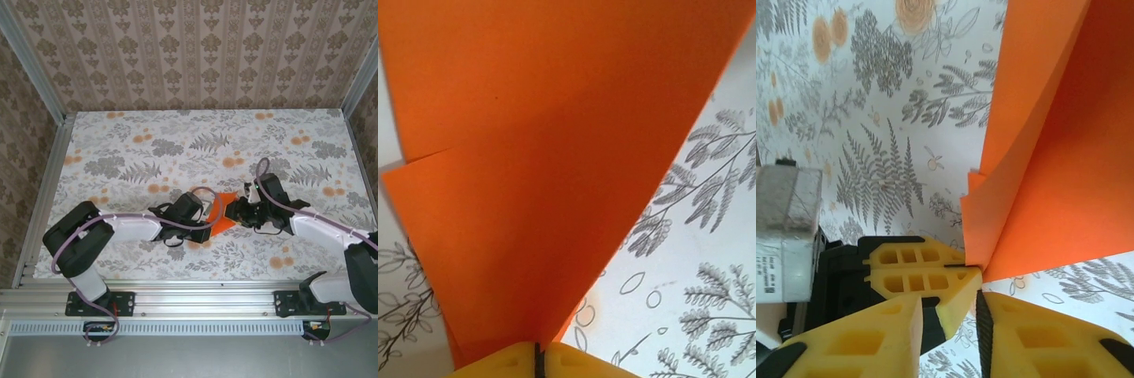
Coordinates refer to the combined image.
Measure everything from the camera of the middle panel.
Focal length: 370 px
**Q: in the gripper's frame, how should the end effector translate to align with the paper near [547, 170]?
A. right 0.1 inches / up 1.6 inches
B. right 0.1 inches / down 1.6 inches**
A

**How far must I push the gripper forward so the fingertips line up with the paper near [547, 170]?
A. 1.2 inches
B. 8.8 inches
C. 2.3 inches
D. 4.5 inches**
A

